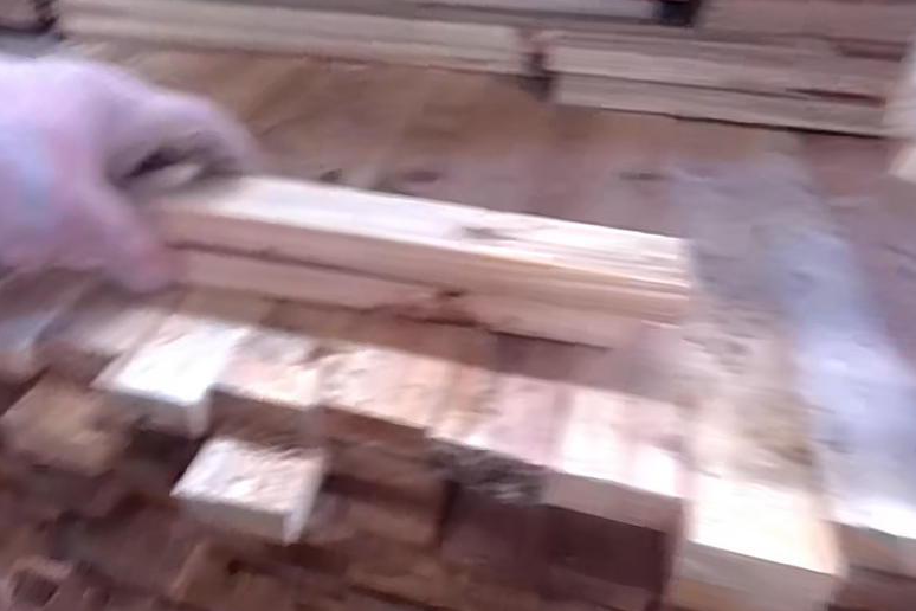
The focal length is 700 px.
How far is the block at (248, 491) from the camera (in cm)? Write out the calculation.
Opposite edges: (184, 471), (315, 505)
Actual size ~ 4.8 cm
Size in the image = sqrt((315 - 184)**2 + (505 - 471)**2) = 135 px
Depth = focal length * actual size / size in the image = 700 * 4.8 / 135 = 24.9 cm
